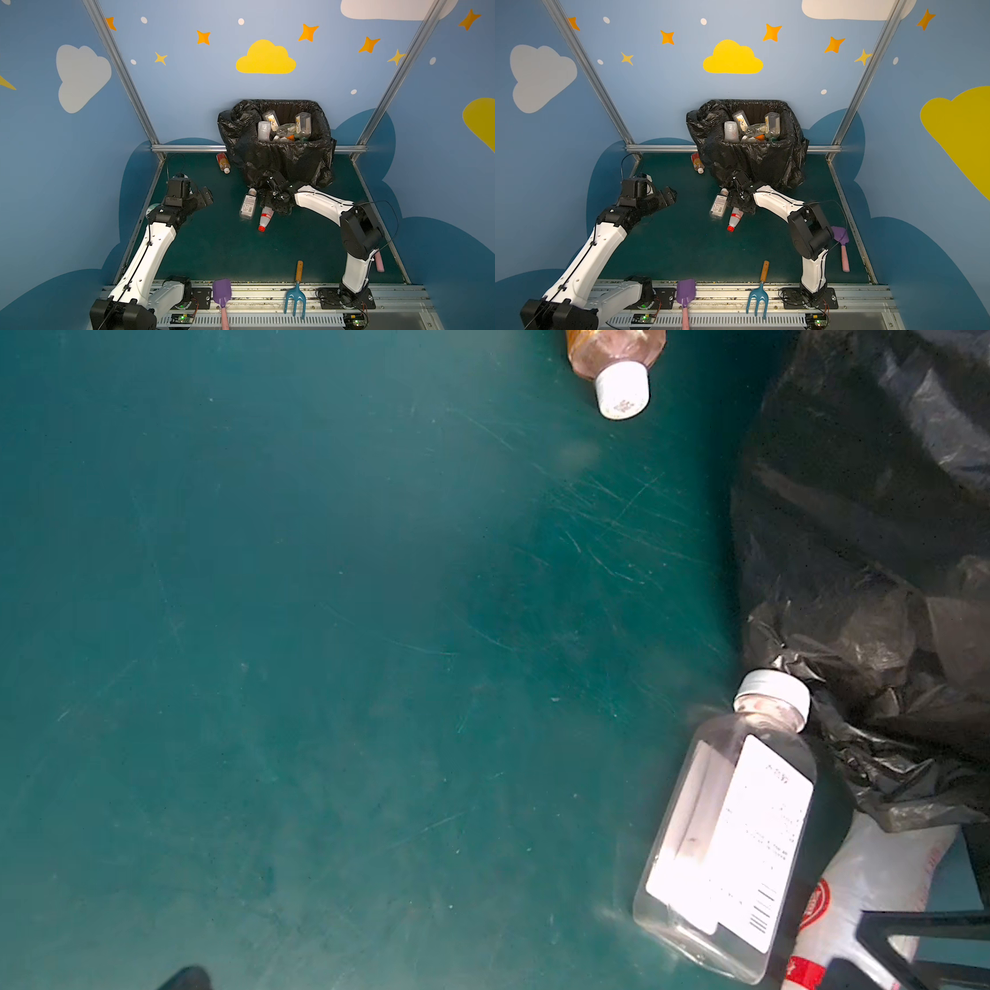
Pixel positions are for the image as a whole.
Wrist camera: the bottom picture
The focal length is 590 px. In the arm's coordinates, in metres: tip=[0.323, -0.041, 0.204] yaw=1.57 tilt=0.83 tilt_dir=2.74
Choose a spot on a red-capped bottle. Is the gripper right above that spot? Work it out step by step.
Red-capped bottle: pixel (869, 881)
Spot straight below the gripper: (335, 879)
Offset right in the image ≈ 0.281 m
Offset up in the image ≈ -0.009 m
Image right, in the arm's axes = (cos(yaw), sin(yaw)) = (cos(1.57), sin(1.57)) = (0.001, 1.000)
Image up, in the arm's axes = (-sin(yaw), cos(yaw)) = (-1.000, 0.001)
Move = offset right × image right + offset up × image up = 0.281 × (0.001, 1.000) + (-0.009) × (-1.000, 0.001) = (0.009, 0.281) m
New position = tip + move = (0.323, -0.041) + (0.009, 0.281) = (0.332, 0.240) m
Distance to move = √(0.009² + 0.281²) = 0.281 m
Lined up (within 0.02 m)? 0.281 ≥ 0.02, so no
